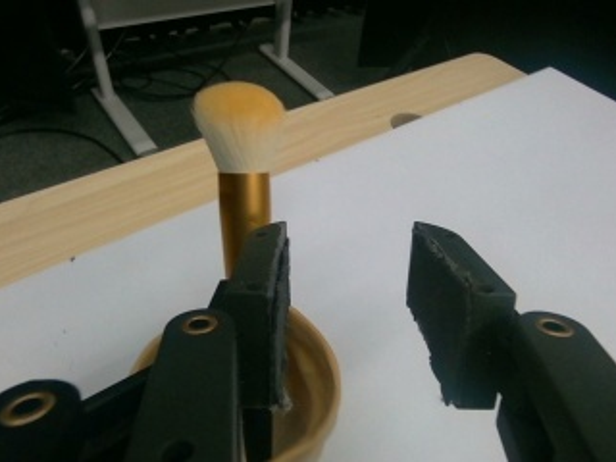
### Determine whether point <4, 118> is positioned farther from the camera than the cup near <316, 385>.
yes

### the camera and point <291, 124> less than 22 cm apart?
no

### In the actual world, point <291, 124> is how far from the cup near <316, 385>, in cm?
31.2

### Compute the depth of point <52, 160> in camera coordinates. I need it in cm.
128.3

